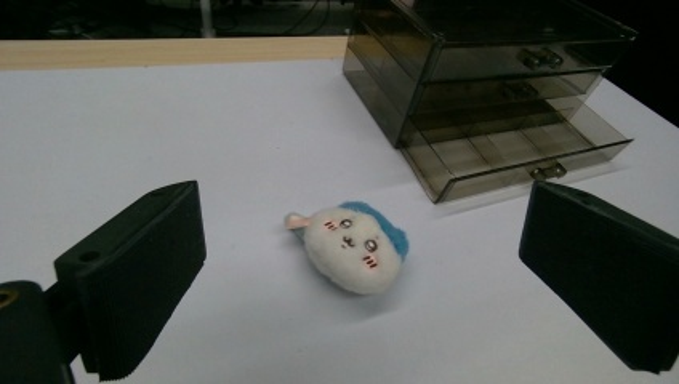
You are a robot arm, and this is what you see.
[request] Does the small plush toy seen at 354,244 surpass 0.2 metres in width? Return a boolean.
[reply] False
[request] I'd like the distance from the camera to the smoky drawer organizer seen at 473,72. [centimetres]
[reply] 28.0
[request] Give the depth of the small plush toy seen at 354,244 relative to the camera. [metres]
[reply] 0.206
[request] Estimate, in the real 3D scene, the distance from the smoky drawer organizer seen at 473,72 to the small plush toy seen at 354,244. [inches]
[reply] 7.0
